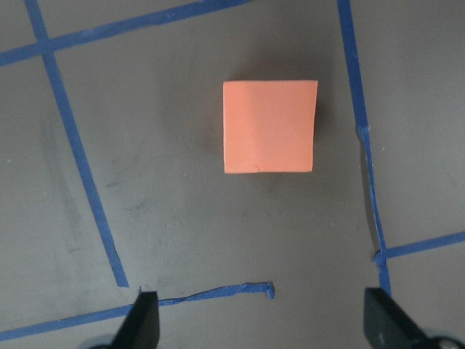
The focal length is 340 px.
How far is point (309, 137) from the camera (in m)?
0.226
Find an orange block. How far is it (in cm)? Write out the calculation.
Position in the image: (269, 115)
Endpoints: (270, 81), (270, 171)
Apparent size = 171 - 81 = 90 px
Physical size: about 6.0 cm
Depth = focal length * physical size / apparent size = 340 * 6.0 / 90 = 22.7 cm
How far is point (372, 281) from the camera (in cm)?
31.7
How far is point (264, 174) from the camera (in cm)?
29.2
